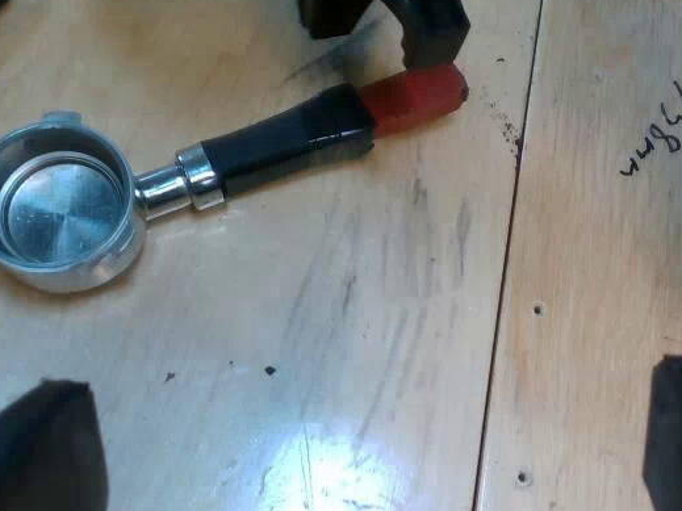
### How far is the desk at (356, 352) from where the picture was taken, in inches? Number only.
12.6

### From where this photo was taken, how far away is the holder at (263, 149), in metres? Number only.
0.329

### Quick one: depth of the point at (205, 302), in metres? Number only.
0.322

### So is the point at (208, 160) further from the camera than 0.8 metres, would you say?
no

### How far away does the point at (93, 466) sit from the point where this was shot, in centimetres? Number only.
11.7

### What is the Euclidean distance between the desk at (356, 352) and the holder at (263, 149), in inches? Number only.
3.6

